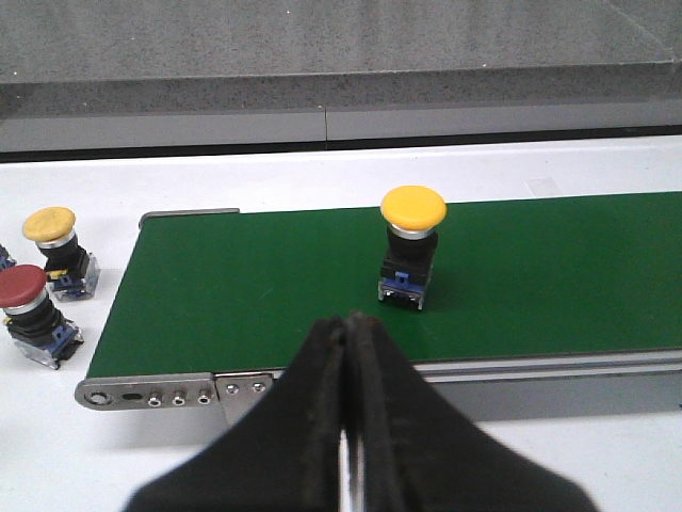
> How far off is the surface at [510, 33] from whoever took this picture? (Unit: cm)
61.8 cm
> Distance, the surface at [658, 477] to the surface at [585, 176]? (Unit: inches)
12.8 in
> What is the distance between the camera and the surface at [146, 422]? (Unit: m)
0.358 m
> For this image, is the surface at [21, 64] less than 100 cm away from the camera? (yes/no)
yes
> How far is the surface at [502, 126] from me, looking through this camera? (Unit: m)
0.607 m
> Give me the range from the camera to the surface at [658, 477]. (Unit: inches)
12.7 in
